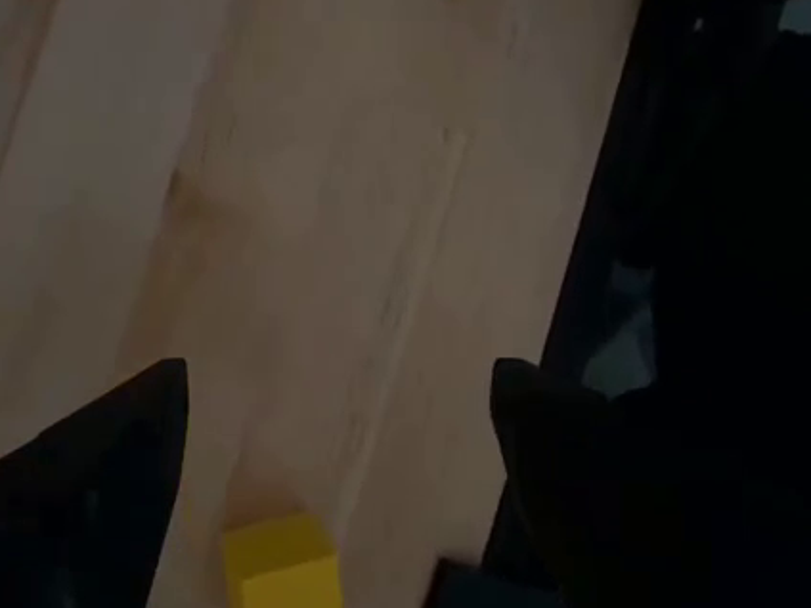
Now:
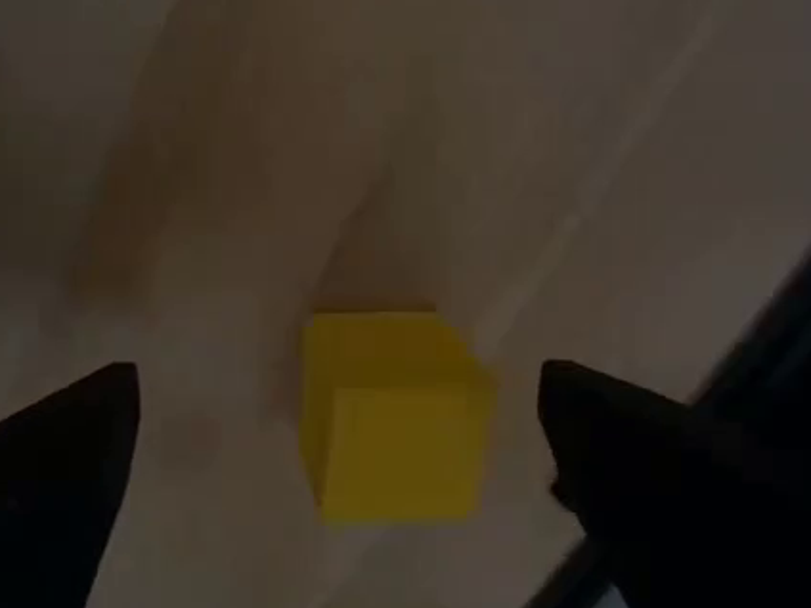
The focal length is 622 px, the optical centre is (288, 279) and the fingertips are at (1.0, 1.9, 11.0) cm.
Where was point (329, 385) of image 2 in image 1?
[238, 578]
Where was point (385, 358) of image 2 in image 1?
[270, 553]
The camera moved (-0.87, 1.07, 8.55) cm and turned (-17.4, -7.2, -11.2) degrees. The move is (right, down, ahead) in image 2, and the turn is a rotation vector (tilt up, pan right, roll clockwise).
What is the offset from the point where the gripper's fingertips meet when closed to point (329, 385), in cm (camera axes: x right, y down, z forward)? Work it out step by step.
Same point in image 1: (238, 578)
Lens distortion: small
Without the rotation = (238, 578) rotated by (17.4, 7.2, 11.2) degrees = (283, 363)
Disparity in x = 283 - 329 = -46 px
Pixels from centre = 283 - 288 = -5 px
Depth = (focal length · move right - pixels from centre · move ahead) / disparity = (622 · (-0.87) - (-5) · 8.55) / (-46) = (-541.14 - (-42.75)) / (-46) = -498.39 / (-46) = 10.8 cm
Right of the camera = (x - centre x) · depth / focal length = (329 - 288) · 10.8 / 622 = 0.7 cm
Down from the camera = (y - centre y) · depth / focal length = (385 - 279) · 10.8 / 622 = 1.8 cm
Offset = (right, down, depth) - fingertips = (0.7, 1.8, 10.8) - (1.0, 1.9, 11.0) = (-0.3, -0.1, -0.2) cm
Between the fingers? yes
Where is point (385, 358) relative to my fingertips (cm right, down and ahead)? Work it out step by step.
Same point in image 1: (270, 553)
Lens distortion: small
Without the rotation = (270, 553) rotated by (17.4, 7.2, 11.2) degrees = (316, 349)
Disparity in x = 316 - 385 = -69 px
Pixels from centre = 316 - 288 = 28 px
Depth = (focal length · move right - pixels from centre · move ahead) / disparity = (622 · (-0.87) - 28 · 8.55) / (-69) = (-541.14 - 239.4) / (-69) = -780.54 / (-69) = 11.3 cm
Right of the camera = (x - centre x) · depth / focal length = (385 - 288) · 11.3 / 622 = 1.8 cm
Down from the camera = (y - centre y) · depth / focal length = (358 - 279) · 11.3 / 622 = 1.4 cm
Offset = (right, down, depth) - fingertips = (1.8, 1.4, 11.3) - (1.0, 1.9, 11.0) = (0.8, -0.5, 0.3) cm
Between the fingers? yes
